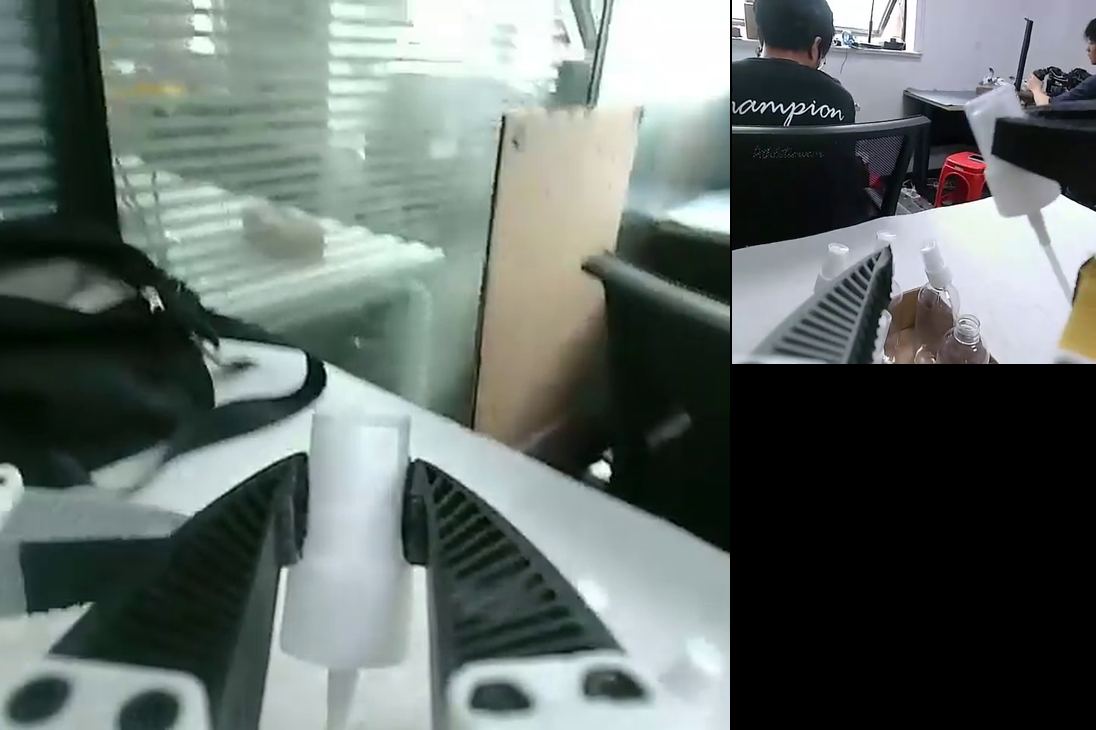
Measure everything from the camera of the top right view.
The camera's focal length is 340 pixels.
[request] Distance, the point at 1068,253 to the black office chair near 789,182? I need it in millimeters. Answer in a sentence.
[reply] The real-world distance between the point at 1068,253 and the black office chair near 789,182 is approximately 489 millimeters.
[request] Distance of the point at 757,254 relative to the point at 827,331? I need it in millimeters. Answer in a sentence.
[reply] The straight-line distance between the point at 827,331 and the point at 757,254 is 497 millimeters.
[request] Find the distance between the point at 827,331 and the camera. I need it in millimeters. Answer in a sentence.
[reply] Measured from the camera, the point at 827,331 is 84 millimeters away.
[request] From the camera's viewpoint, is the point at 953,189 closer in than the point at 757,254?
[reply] no
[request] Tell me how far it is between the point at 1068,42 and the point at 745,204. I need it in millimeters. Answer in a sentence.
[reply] A straight line from the point at 1068,42 to the point at 745,204 would be 2988 millimeters long.
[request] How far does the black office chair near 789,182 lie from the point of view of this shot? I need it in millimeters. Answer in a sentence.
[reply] The camera sees the black office chair near 789,182 at a depth of 594 millimeters.
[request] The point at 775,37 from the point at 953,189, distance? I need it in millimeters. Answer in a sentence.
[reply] The 3D distance between the point at 775,37 and the point at 953,189 comes to 1370 millimeters.
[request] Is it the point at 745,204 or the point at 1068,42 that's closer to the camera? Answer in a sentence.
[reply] Between the point at 745,204 and the point at 1068,42, the lens is nearest to the point at 745,204.
